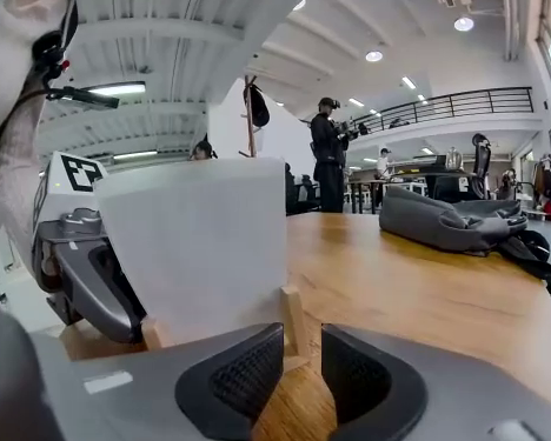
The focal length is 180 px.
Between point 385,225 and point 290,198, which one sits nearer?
point 385,225

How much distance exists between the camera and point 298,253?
377 mm

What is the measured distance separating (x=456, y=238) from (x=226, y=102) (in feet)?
12.503

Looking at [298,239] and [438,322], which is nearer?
[438,322]

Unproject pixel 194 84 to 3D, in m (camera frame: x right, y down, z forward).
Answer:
(-1.380, -2.242, 2.511)

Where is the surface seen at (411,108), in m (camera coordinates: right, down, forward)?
(4.118, -3.674, 4.182)

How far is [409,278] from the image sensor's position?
0.195m

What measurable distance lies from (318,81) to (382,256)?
6378mm

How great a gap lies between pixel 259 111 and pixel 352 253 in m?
1.194

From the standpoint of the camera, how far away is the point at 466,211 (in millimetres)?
399

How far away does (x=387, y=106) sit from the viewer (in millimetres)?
4710

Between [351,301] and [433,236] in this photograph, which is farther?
[433,236]

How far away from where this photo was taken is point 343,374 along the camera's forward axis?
69mm

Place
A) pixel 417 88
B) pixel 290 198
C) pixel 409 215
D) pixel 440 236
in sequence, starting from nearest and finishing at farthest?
pixel 440 236 → pixel 409 215 → pixel 290 198 → pixel 417 88

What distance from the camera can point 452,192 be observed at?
60.44 inches

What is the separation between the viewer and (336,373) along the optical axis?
0.075 m

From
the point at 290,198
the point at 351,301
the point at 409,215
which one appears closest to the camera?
the point at 351,301

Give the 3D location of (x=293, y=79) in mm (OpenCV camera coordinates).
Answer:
(416, -4258, 4635)

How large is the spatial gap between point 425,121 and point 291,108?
4.146 meters

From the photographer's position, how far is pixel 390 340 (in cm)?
6.5

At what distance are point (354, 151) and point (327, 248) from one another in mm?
6389

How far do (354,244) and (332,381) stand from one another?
34.7 centimetres

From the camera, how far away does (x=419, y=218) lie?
30.5cm
